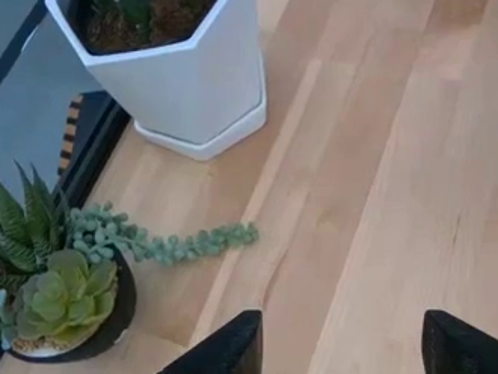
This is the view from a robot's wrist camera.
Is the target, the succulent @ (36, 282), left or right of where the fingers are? Should be left.
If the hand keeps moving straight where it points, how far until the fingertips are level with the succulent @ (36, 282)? About 18.6 centimetres along the axis.
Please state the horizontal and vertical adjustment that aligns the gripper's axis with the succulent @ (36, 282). It's 17.5 centimetres left and 7.4 centimetres down in the gripper's frame.
